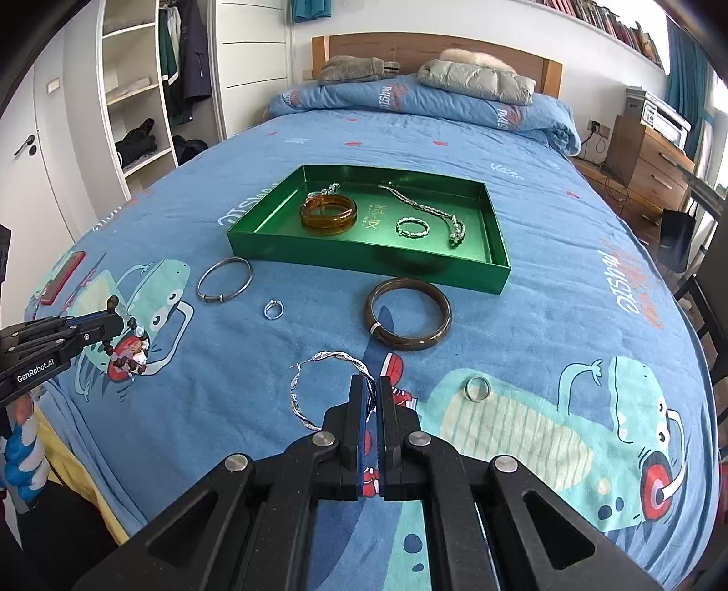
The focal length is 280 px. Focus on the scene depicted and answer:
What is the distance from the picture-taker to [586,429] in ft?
0.539

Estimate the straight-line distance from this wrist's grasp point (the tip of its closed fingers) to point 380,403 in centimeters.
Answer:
2.7

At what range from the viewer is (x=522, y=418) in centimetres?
18.0

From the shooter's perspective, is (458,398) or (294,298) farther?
(294,298)

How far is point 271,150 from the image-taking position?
62.0cm

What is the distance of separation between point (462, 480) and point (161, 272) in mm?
395

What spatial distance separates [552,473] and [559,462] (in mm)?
12

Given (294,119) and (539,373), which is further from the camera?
(294,119)

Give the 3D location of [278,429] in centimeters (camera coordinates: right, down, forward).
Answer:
(-6.6, 8.5, 18.0)

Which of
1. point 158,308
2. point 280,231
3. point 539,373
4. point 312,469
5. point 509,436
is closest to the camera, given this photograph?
point 312,469

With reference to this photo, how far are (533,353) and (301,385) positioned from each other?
0.196 m

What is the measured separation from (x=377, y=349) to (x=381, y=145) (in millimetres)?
603

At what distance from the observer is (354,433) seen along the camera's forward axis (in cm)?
8.1

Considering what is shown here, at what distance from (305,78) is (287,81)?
0.127 m

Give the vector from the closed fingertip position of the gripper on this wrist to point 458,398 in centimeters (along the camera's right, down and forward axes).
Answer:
(6.4, 2.9, 6.5)

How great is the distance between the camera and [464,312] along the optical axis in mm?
247

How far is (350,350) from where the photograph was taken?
22.0cm

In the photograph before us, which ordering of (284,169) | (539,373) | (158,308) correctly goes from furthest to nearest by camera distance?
(284,169) > (158,308) > (539,373)

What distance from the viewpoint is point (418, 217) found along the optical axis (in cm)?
35.6

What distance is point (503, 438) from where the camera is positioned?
0.172 metres

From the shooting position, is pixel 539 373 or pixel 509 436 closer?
pixel 509 436

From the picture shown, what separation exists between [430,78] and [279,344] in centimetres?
132.4

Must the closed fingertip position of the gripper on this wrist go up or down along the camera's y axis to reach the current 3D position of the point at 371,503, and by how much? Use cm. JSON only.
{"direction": "down", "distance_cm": 8.6}

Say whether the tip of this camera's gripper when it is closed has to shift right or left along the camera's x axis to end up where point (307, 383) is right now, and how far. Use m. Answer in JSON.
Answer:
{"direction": "left", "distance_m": 0.049}

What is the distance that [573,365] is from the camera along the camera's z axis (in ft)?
0.669

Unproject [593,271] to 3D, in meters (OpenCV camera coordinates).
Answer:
(0.314, -0.055, 0.302)

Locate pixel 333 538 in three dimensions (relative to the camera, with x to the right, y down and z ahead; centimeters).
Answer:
(-2.3, 14.3, 13.2)
